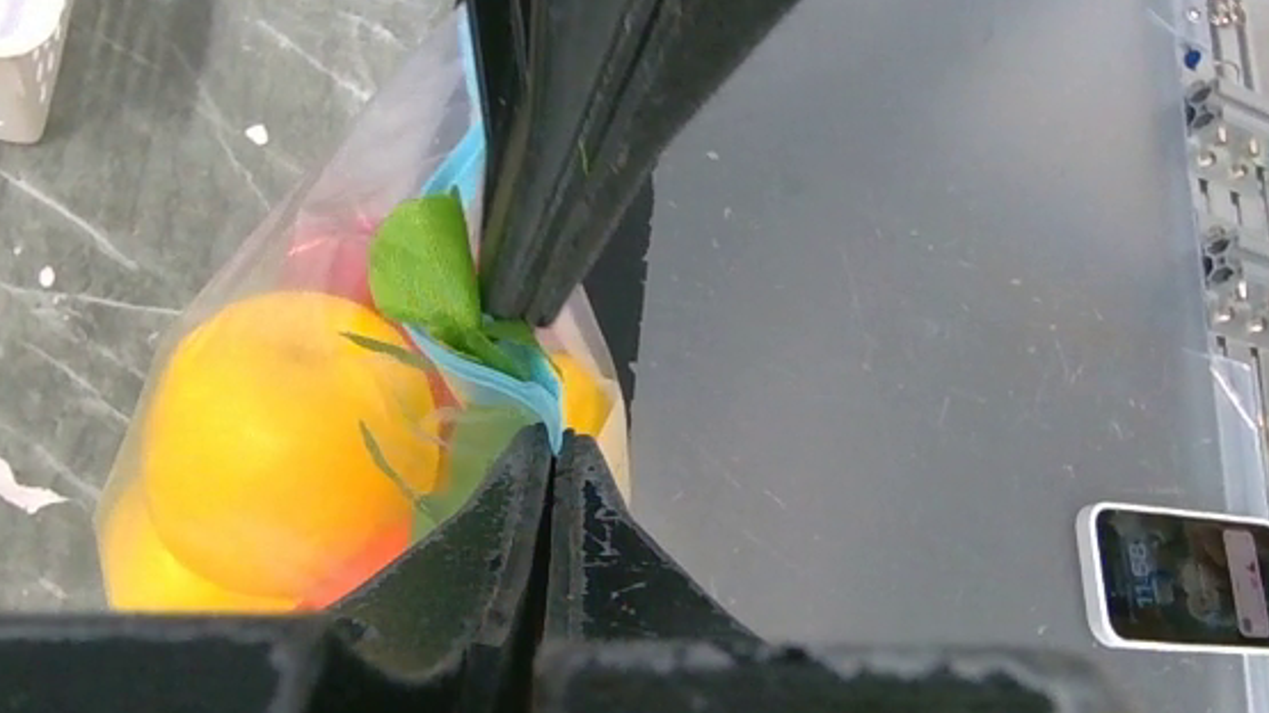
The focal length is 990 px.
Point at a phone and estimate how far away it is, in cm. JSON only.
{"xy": [1185, 572], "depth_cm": 54.4}
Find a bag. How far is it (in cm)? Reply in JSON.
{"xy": [291, 510], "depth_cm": 23.3}
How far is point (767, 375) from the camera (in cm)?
49.4
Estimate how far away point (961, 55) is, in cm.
62.0
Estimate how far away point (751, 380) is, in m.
0.49
